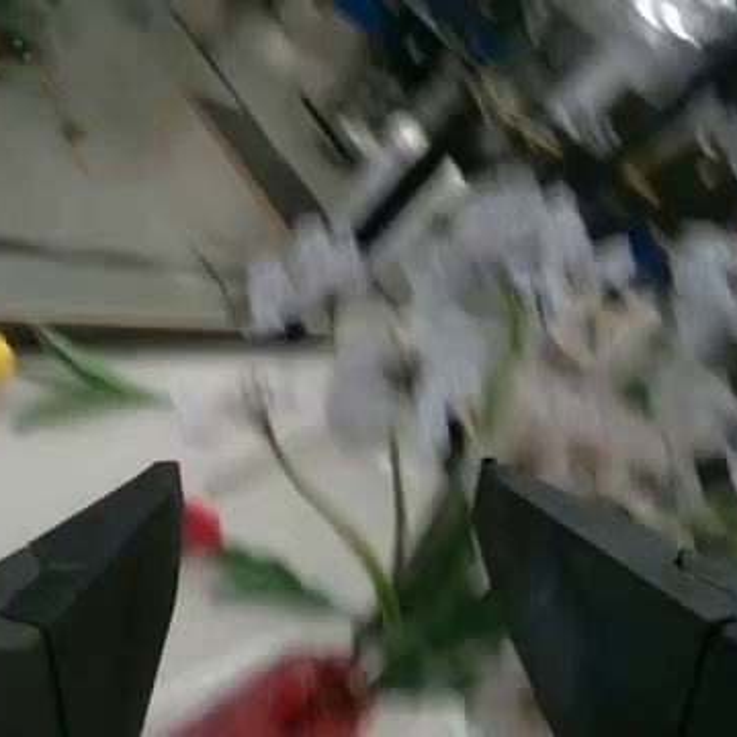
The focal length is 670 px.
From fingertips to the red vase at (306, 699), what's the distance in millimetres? 218 mm.
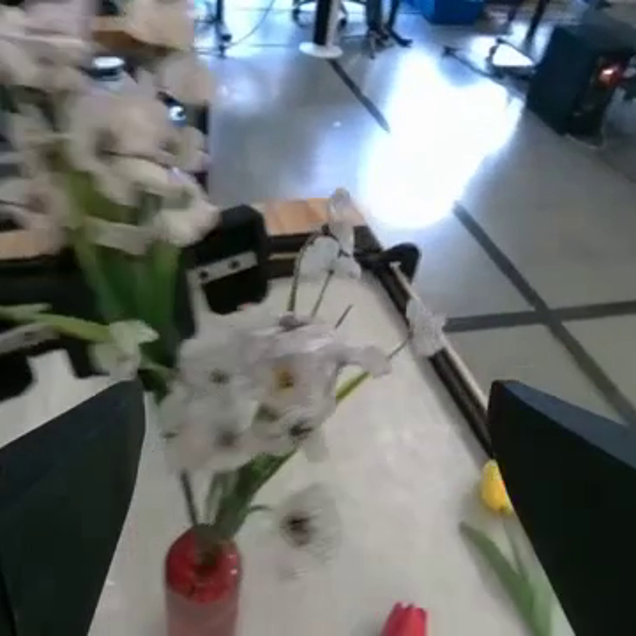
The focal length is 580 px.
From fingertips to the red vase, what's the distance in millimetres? 292 mm.
